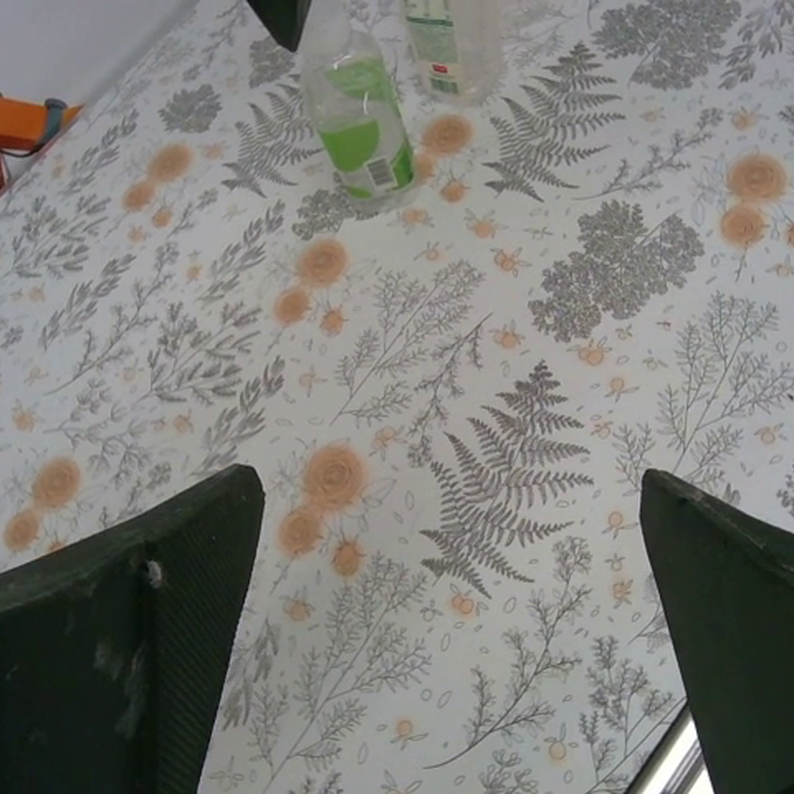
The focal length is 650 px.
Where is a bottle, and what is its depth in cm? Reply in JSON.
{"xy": [346, 83], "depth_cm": 40.6}
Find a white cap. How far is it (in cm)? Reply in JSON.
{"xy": [325, 32], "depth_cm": 39.3}
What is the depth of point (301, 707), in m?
0.398
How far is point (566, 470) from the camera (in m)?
0.416
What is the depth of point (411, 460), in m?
0.438
